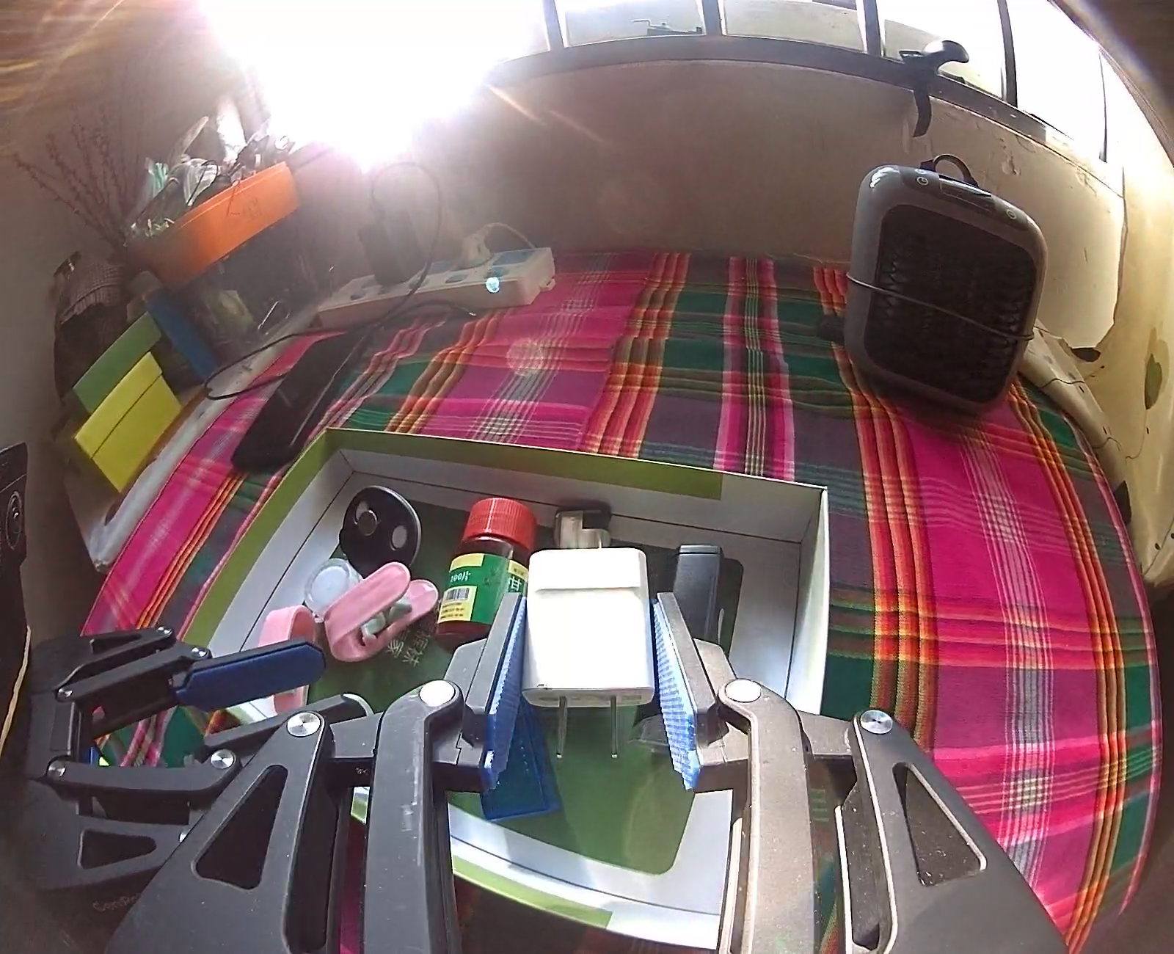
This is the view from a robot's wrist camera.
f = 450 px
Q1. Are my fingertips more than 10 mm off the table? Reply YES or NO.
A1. YES

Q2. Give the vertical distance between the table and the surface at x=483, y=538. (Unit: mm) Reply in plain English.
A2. The surface at x=483, y=538 is 32 mm above the table.

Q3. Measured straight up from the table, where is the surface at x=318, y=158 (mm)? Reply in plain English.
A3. Relative to the table, the height of the surface at x=318, y=158 is 188 mm.

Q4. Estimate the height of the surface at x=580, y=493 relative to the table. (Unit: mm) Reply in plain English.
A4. The surface at x=580, y=493 is 18 mm above the table.

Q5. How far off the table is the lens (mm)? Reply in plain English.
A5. The lens's height over the table is 155 mm.

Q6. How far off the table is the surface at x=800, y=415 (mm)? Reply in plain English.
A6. Relative to the table, the height of the surface at x=800, y=415 is 0 mm.

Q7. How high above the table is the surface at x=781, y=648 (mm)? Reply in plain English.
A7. Measured up from the table, the surface at x=781, y=648 is at 0 mm.

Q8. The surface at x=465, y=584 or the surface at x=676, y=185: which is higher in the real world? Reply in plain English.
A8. The one that's higher is the surface at x=676, y=185.

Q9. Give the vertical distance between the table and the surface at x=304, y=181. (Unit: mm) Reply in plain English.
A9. The surface at x=304, y=181 is 167 mm above the table.

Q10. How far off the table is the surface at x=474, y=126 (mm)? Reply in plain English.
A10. Relative to the table, the height of the surface at x=474, y=126 is 154 mm.

